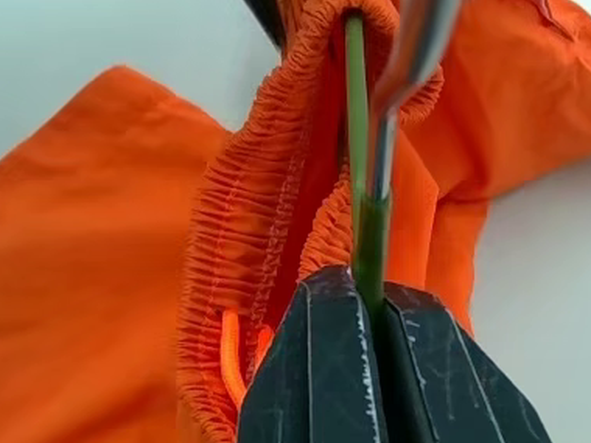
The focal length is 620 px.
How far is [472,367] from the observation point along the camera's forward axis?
0.219ft

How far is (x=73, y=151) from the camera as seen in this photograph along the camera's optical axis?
27.3 cm

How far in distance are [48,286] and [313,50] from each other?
16.5cm

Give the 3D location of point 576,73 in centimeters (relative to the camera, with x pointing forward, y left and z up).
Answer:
(21.5, -9.9, 5.2)

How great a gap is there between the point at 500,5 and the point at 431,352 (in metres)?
0.177

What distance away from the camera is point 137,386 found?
0.718 ft

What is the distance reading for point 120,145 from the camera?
0.899 feet

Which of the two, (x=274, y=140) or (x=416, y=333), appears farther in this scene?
(x=274, y=140)

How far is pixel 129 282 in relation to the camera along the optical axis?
24.5 centimetres

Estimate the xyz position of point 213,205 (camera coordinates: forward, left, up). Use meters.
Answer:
(0.139, 0.018, 0.003)

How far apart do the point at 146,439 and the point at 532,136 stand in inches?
7.00

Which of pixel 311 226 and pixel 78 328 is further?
pixel 78 328

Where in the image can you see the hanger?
(358, 115)

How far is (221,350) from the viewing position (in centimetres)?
13.2

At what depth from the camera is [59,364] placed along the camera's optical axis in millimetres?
229

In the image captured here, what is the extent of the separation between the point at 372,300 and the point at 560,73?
16.9cm

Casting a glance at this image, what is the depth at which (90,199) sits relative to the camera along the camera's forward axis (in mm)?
259

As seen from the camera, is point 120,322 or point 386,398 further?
point 120,322
